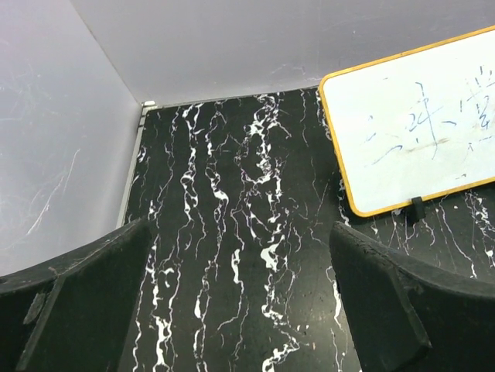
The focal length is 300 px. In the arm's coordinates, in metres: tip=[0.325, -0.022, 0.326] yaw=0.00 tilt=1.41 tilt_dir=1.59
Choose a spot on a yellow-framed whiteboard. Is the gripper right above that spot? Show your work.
Yellow-framed whiteboard: at (410, 114)
Where the gripper would land: (277, 317)
Offset right in the image ≈ 0.209 m
Offset up in the image ≈ 0.250 m
Image right, in the arm's axes = (cos(yaw), sin(yaw)) = (cos(0.00), sin(0.00)) = (1.000, 0.000)
Image up, in the arm's axes = (-sin(yaw), cos(yaw)) = (0.000, 1.000)
Move = offset right × image right + offset up × image up = 0.209 × (1.000, 0.000) + 0.250 × (0.000, 1.000) = (0.209, 0.250) m
New position = tip + move = (0.325, -0.022) + (0.209, 0.250) = (0.534, 0.228) m
Distance to move = √(0.209² + 0.250²) = 0.326 m
Lined up (within 0.02 m)? 0.326 ≥ 0.02, so no
